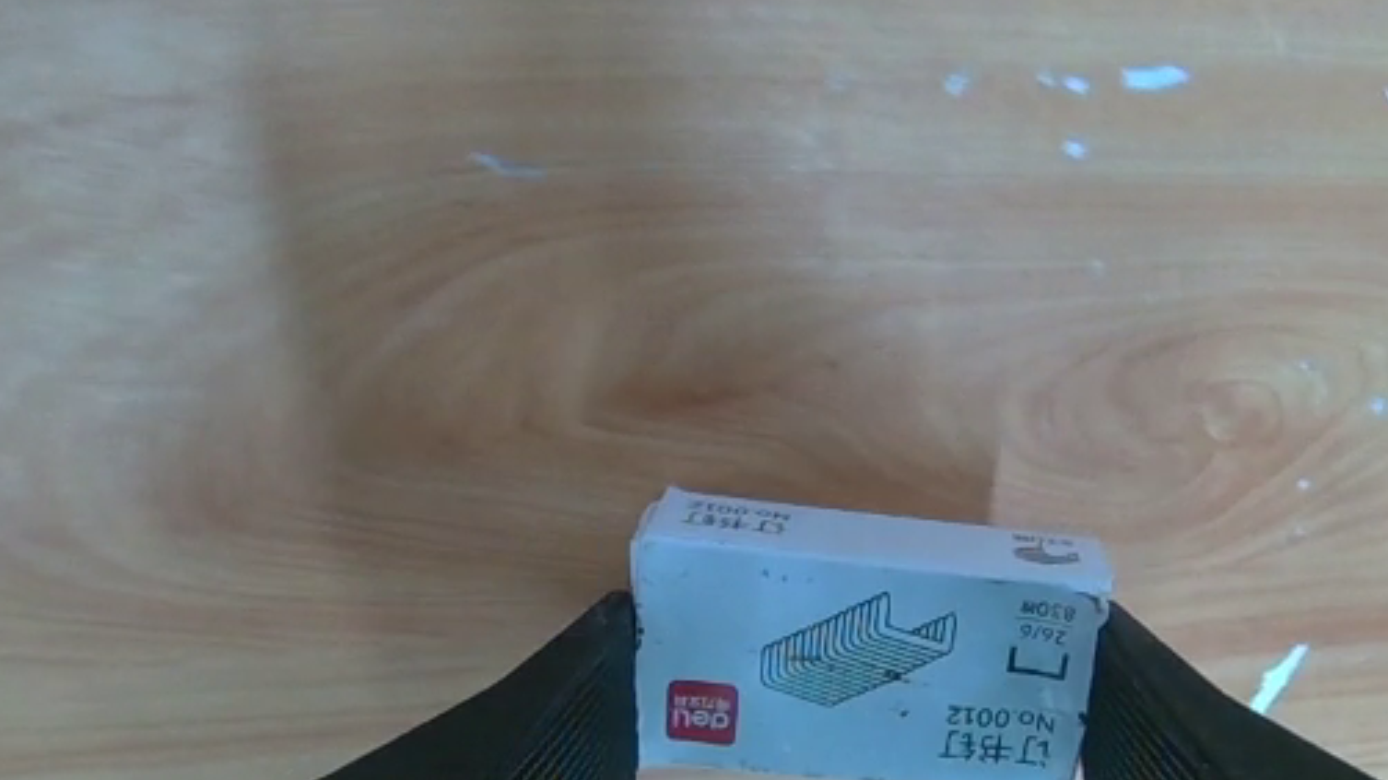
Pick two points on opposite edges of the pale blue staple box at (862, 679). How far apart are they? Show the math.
True span ≈ 3.1 cm
Opposite edges: (854, 779), (876, 515)
Span in pixels = √((876 - 854)² + (779 - 515)²) = 265 px
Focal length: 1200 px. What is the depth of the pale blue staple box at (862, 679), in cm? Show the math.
Depth = focal length · true span / span in pixels = 1200 · 3.1 / 265 = 14.0 cm
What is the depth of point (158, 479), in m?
0.129
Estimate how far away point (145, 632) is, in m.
0.135
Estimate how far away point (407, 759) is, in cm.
9.3
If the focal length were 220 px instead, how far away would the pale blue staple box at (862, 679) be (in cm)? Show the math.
Depth = focal length · true span / span in pixels = 220 · 3.1 / 265 = 2.6 cm
